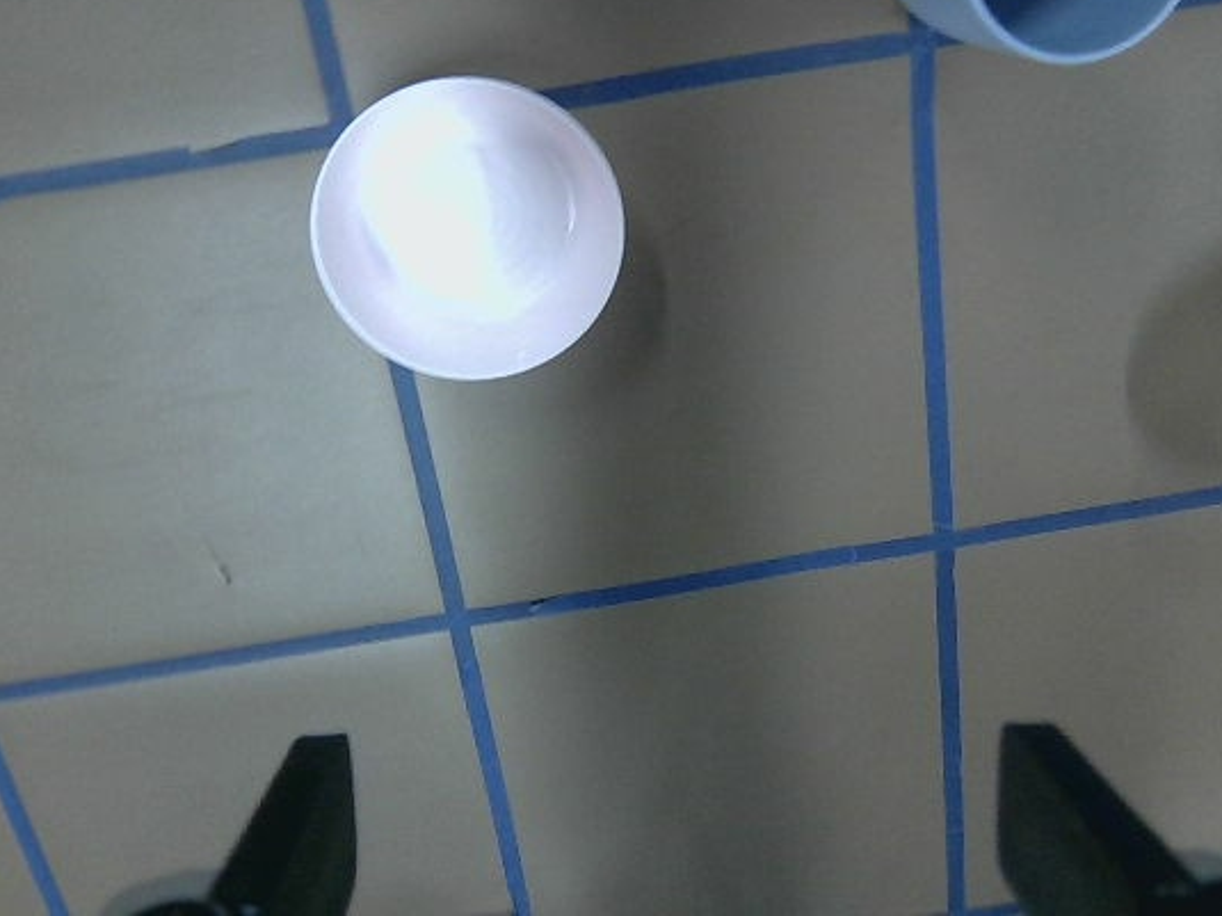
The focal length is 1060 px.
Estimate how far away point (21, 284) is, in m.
0.45
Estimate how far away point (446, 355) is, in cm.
43.9
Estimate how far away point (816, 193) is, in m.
0.46
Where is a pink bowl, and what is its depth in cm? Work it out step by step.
Pixel: (467, 229)
Endpoints: (311, 229), (624, 229)
Span in pixels = 624 - 311 = 313 px
Physical span ≈ 12.2 cm
Depth = focal length · physical span / span in pixels = 1060 · 12.2 / 313 = 41.3 cm
